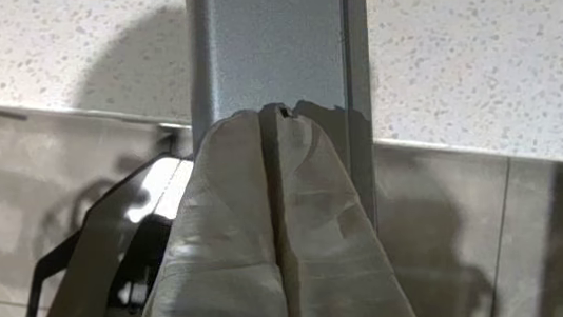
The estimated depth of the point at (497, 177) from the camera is 114.6 cm.
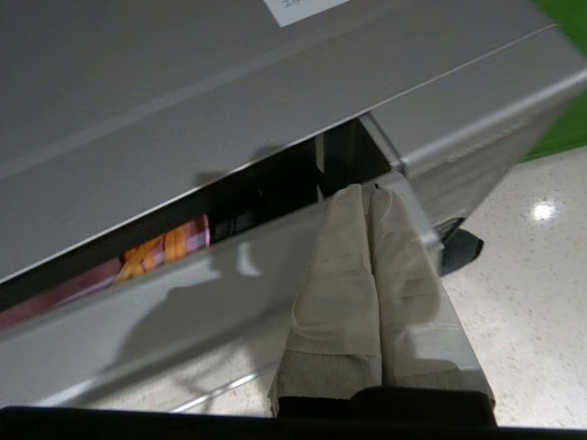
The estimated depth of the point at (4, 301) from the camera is 15.7 cm.
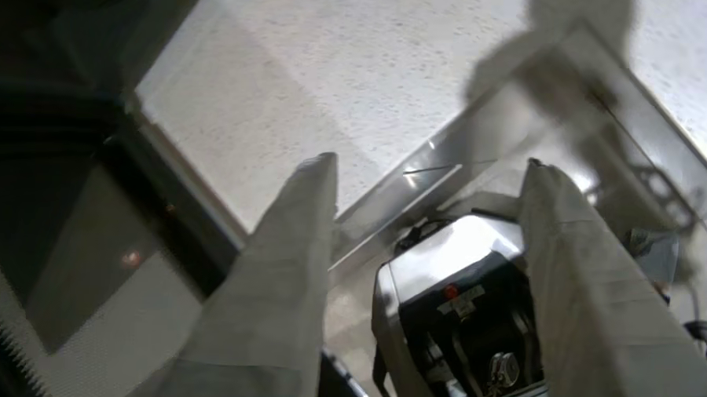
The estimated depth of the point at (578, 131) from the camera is 35.8 cm.
